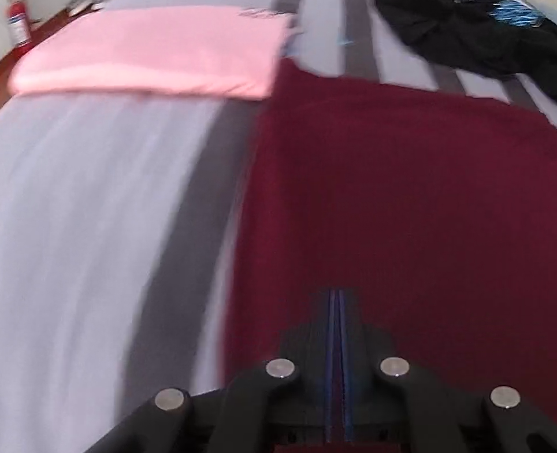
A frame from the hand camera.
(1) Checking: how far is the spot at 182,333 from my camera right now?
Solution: ~16.6 centimetres
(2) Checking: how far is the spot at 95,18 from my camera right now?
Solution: ~34.1 centimetres
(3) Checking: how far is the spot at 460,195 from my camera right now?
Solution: ~20.6 centimetres
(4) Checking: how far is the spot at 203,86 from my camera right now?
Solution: ~26.5 centimetres
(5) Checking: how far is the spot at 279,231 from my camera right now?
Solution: ~18.8 centimetres
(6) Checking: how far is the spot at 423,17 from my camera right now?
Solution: ~37.8 centimetres
